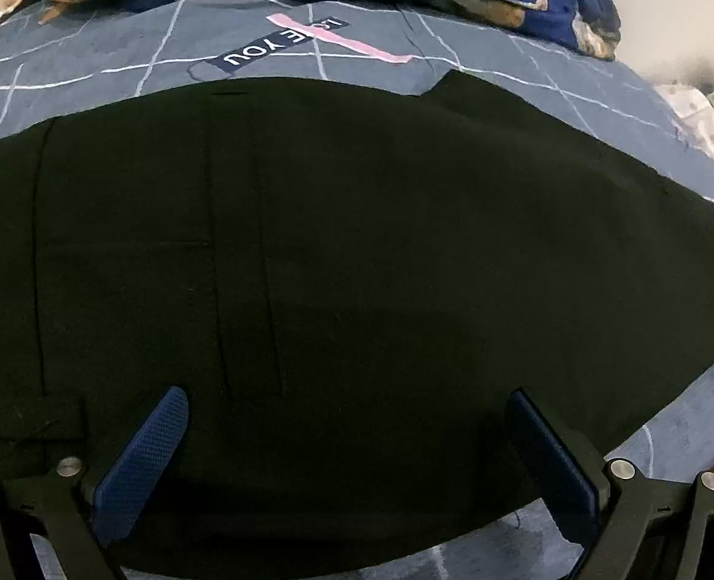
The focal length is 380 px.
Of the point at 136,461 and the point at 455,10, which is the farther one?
the point at 455,10

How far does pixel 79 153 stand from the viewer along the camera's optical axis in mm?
105

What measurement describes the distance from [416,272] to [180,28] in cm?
28.9

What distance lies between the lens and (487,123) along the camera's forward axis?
0.192 metres

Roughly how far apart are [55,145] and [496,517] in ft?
0.704

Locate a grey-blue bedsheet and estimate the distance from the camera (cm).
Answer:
(113, 55), 20.6 cm

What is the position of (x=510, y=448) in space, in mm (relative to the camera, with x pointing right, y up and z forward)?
(56, -57, 119)

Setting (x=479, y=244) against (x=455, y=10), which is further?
(x=455, y=10)

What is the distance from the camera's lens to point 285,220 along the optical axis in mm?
127

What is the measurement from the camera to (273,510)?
0.095 m

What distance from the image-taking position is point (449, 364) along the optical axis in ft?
0.411

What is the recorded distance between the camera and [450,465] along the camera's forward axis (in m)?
0.113

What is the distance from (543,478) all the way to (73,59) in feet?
1.275

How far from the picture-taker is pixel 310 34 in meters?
0.258

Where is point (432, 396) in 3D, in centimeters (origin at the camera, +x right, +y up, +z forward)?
(2.5, -3.5, 12.0)

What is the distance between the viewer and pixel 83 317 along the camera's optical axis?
97 millimetres

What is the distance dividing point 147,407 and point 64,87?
0.850ft

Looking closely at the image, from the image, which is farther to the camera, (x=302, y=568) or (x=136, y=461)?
(x=302, y=568)
